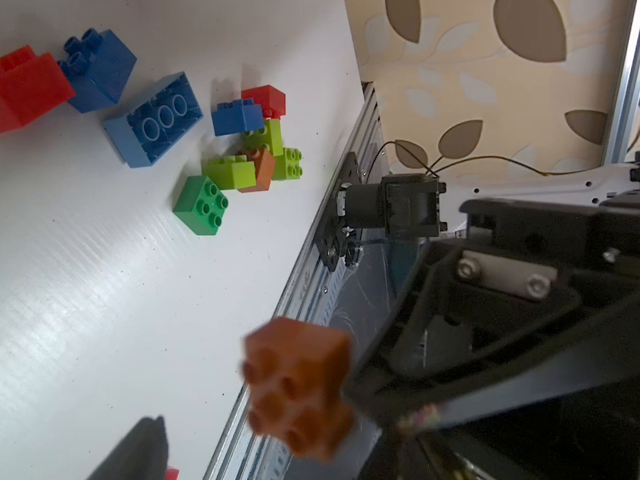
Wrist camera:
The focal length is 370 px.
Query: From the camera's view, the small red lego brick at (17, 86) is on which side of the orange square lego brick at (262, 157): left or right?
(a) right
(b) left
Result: (b) left
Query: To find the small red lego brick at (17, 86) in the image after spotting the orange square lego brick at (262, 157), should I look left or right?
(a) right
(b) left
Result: (b) left
